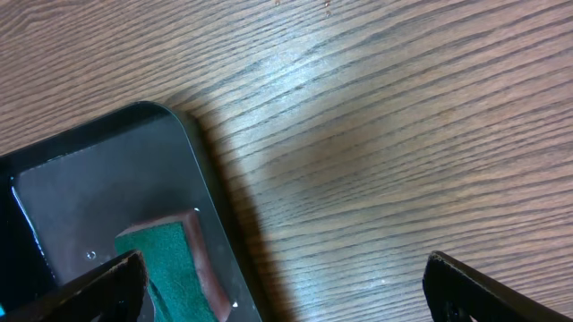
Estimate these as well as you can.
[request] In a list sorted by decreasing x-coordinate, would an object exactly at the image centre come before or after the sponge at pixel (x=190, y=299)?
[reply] Before.
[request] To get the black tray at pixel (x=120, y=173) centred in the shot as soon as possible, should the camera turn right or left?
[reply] Left.
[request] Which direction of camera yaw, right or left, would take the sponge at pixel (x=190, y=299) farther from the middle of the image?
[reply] Right.
